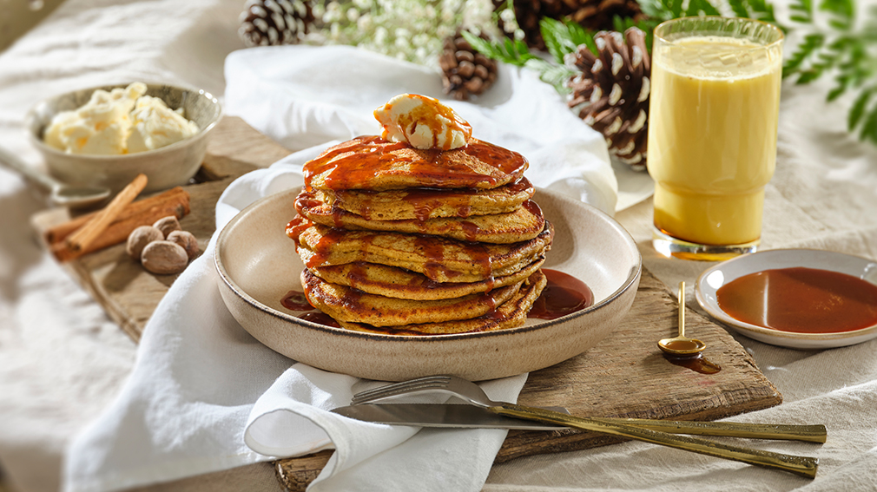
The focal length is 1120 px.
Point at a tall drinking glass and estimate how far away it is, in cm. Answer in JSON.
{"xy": [713, 133], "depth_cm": 67.6}
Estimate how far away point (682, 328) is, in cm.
57.3
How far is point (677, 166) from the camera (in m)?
0.694
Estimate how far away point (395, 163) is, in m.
0.527
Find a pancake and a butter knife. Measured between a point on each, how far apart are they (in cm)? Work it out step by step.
Pancake: pixel (416, 252), depth ≈ 51.9 cm
Butter knife: pixel (504, 421), depth ≈ 49.8 cm
Offset across the image ≈ 8.4 cm
Depth offset = 51.9 - 49.8 = 2.1 cm
Straight-line distance = √(offset across the image² + depth offset²) = √(8.4² + 2.1²) = 8.7 cm
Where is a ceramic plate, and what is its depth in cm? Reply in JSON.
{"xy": [409, 357], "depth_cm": 49.8}
